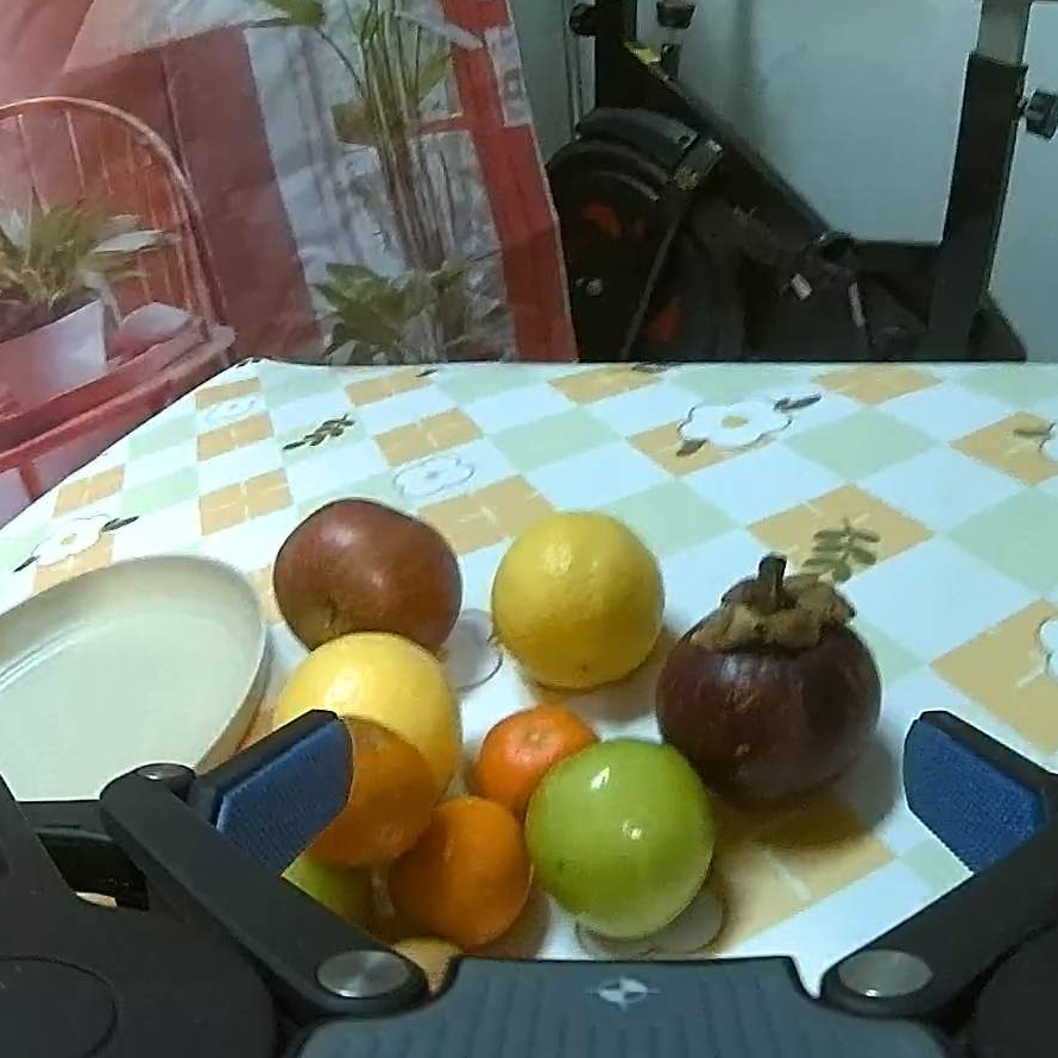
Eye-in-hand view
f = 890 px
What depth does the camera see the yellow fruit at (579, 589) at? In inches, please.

10.5 inches

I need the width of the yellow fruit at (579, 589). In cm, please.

5.4 centimetres

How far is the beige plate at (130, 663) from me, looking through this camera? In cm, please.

33.0 centimetres

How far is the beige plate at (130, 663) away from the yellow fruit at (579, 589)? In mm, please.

210 millimetres

